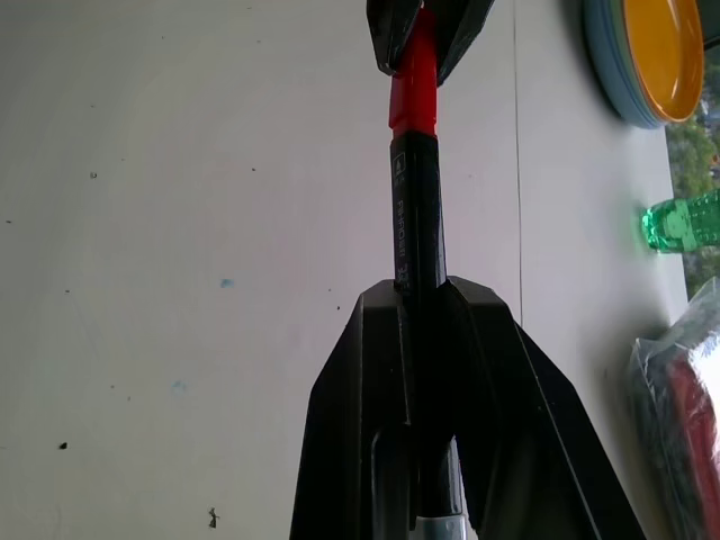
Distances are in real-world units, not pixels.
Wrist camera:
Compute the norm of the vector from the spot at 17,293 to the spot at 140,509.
74 millimetres
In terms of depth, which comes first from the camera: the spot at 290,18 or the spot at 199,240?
the spot at 199,240
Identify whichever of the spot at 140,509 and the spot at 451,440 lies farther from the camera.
the spot at 140,509
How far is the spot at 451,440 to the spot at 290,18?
209 millimetres
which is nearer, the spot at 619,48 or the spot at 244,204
the spot at 244,204
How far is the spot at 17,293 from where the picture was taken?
126 millimetres
